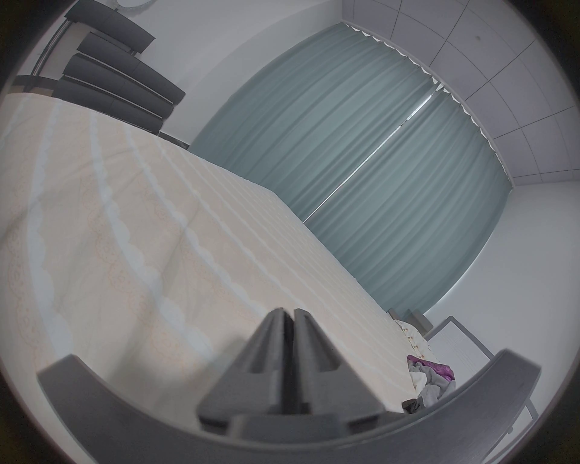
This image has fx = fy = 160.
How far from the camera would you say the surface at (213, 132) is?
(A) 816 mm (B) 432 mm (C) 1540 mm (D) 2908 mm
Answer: C
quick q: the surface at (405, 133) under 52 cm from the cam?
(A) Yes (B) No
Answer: B
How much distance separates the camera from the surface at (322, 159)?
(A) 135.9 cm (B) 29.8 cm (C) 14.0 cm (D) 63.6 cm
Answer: A
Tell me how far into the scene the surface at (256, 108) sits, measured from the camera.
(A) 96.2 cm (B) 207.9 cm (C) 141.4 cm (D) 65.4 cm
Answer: C
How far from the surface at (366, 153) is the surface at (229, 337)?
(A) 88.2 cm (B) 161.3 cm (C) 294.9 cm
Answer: B
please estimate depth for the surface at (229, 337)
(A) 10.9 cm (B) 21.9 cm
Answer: A
